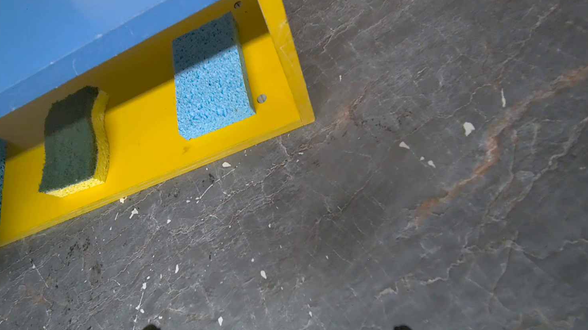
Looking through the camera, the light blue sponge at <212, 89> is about 26.4 centimetres away.
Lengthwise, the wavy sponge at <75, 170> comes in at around 11.4 centimetres.
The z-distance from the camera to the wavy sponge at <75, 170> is 27.4 centimetres.
